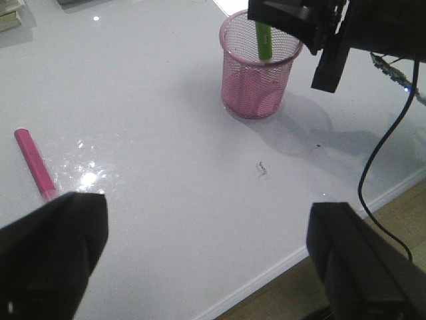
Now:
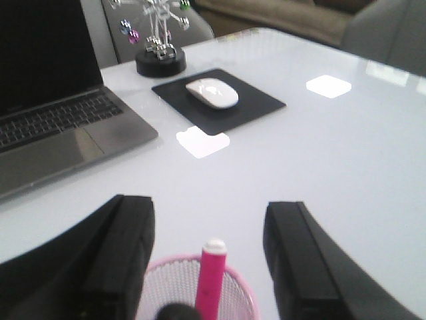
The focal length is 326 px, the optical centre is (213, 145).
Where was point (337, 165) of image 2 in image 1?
out of view
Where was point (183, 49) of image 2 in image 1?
out of view
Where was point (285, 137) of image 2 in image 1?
out of view
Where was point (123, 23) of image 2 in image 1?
out of view
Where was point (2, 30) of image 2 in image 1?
out of view
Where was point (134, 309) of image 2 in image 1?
on the gripper
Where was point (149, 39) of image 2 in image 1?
out of view
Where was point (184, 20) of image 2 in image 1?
out of view
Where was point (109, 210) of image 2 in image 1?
on the gripper
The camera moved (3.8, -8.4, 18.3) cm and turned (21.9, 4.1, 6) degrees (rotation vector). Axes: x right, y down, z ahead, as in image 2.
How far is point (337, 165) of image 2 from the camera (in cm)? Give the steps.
In image 1: out of view, so can't triangulate
Depth ≈ 43.9 cm
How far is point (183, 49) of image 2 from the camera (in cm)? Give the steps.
In image 1: out of view, so can't triangulate
Depth ≈ 78.4 cm
